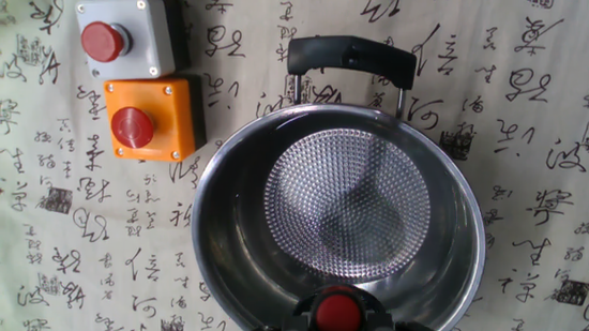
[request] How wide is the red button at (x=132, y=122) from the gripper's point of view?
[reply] 4.0 centimeters.
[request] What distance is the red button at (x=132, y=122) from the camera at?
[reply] 45.4 centimeters.
